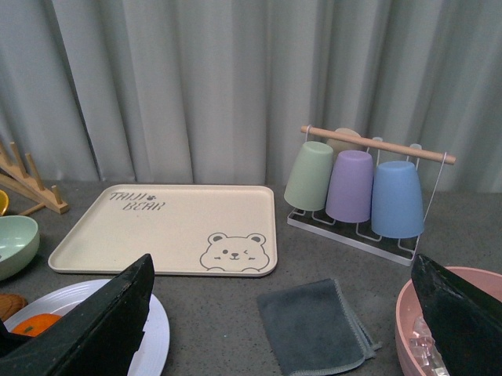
- how far do I still have to push forward to be even with the grey cloth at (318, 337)
(in m)
- 0.171 metres.
- how far do I still have to push forward to be even with the plate at (149, 359)
(in m)
- 0.131 metres.
- For a straight-on approach to the plate at (149, 359), what lateral and vertical repositioning does the gripper need first in m?
- Left: 0.123 metres, down: 0.269 metres.
- The grey cloth is to the right of the end effector, true?
- Yes.
- In the gripper frame, how far must I translate up or down so I'm aligned with the grey cloth in m?
- Down: 0.284 metres.
